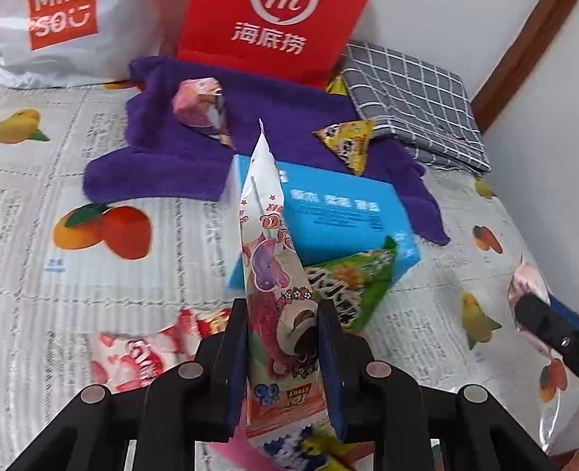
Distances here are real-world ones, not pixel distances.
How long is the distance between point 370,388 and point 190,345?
0.13 metres

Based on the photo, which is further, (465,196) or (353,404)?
(465,196)

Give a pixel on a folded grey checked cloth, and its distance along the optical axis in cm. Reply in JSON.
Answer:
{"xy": [414, 102], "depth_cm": 50.8}

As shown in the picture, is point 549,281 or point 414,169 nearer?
point 414,169

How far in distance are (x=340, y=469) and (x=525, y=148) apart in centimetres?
76.9

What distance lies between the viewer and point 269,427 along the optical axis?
0.09 metres

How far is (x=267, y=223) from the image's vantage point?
0.12 m

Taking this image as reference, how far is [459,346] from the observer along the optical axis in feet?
0.93

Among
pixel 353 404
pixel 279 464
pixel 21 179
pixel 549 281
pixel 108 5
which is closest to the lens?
pixel 353 404

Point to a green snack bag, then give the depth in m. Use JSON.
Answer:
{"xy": [353, 285], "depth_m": 0.203}

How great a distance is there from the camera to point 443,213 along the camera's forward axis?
42.6 centimetres

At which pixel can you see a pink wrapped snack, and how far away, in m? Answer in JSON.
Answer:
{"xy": [198, 104], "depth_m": 0.282}

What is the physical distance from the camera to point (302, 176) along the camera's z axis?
0.25 metres

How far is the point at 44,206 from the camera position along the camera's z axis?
21.2 centimetres

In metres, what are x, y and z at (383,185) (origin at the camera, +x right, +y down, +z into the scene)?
(0.089, -0.047, 0.295)

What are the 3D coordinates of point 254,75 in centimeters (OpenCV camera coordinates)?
(-4.6, -21.4, 39.6)

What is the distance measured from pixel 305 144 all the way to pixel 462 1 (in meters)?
0.47

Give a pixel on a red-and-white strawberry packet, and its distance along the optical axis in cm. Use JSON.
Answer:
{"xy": [140, 347], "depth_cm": 17.0}

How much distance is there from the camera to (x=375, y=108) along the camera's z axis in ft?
1.39

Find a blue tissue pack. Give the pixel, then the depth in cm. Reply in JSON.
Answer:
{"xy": [334, 219], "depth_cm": 23.7}

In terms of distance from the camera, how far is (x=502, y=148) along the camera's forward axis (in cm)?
65.2

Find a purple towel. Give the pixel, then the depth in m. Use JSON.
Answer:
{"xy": [161, 170], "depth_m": 0.244}

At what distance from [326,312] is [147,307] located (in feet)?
0.50
